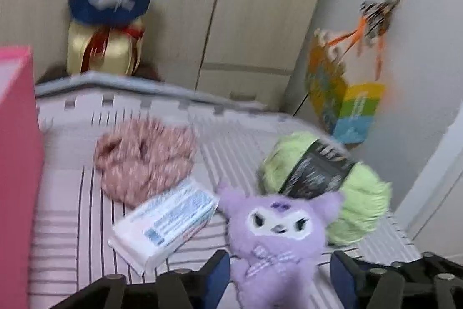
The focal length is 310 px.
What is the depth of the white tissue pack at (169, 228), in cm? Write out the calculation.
Physical size ≈ 4.5 cm
Edge pixels: (145, 201), (183, 244)
Size in the image = √((183 − 145)² + (244 − 201)²) = 57 px
Depth = focal length × physical size ÷ size in the image = 310 × 4.5 ÷ 57 = 24.5 cm
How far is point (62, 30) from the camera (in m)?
0.645
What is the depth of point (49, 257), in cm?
18.5
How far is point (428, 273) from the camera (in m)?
0.187
